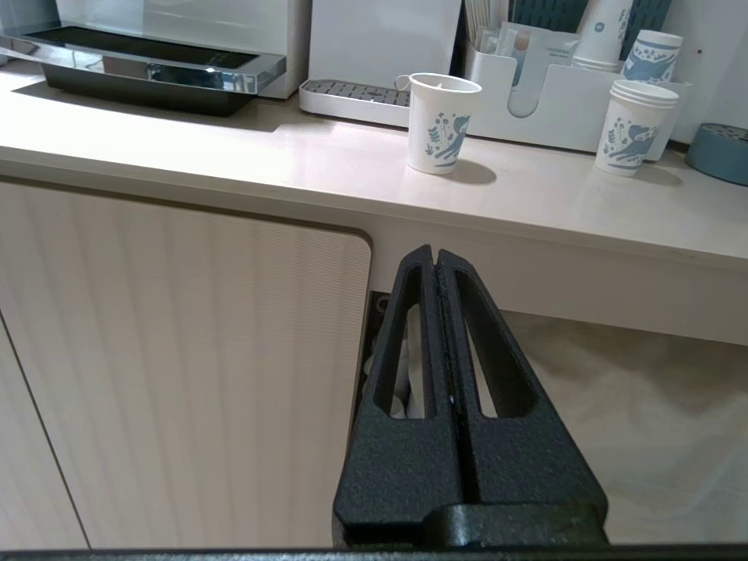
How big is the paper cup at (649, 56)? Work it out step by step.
Physical size ~ 5.6 cm
Endpoints: (630, 52), (675, 62)
Apparent size = sqrt((675 - 630)**2 + (62 - 52)**2) = 46 px
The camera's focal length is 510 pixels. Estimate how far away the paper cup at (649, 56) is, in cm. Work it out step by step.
Depth = focal length * physical size / apparent size = 510 * 5.6 / 46 = 62.1 cm
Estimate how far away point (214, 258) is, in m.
0.503
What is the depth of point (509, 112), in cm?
65.0
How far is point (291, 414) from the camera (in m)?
0.623
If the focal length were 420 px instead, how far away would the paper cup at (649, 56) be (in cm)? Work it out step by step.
Depth = focal length * physical size / apparent size = 420 * 5.6 / 46 = 51.1 cm
